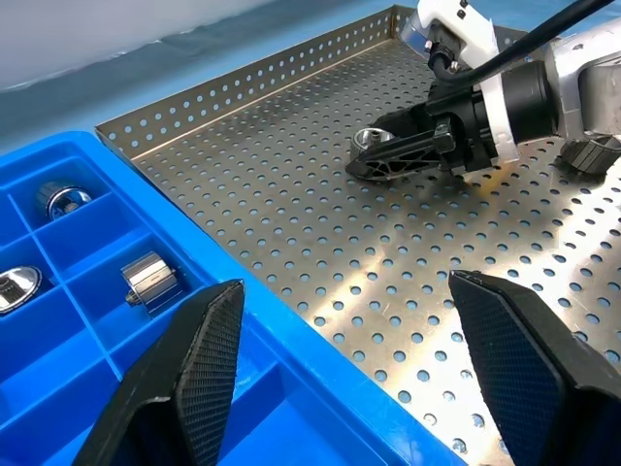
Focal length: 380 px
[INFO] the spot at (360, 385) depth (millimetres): 141
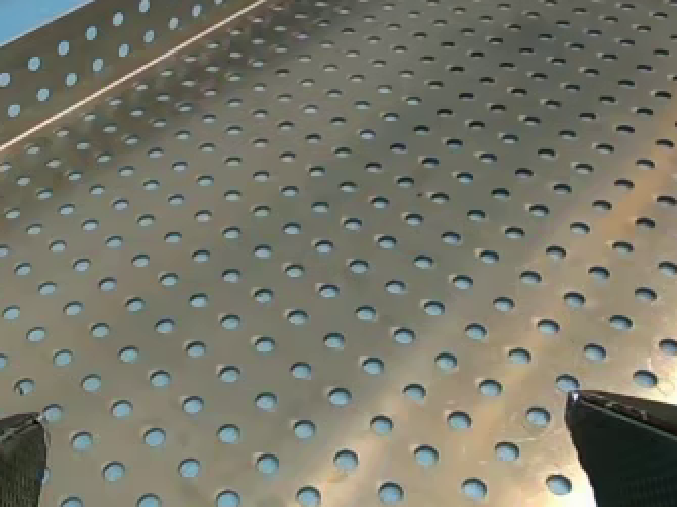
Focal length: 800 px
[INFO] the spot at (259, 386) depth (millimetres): 240
